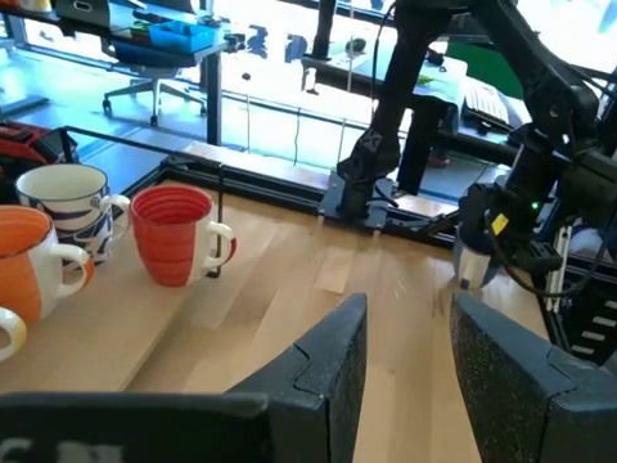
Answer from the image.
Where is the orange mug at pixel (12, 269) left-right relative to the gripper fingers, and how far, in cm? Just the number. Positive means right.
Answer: -33.1
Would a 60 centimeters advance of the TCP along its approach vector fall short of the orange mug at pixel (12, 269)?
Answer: no
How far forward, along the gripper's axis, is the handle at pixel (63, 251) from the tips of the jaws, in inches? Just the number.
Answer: 10.9
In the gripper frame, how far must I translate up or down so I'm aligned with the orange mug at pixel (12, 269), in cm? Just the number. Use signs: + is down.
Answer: 9.9
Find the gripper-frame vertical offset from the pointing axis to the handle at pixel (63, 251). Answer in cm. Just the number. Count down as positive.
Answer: 9.6
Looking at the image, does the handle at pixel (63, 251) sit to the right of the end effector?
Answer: no
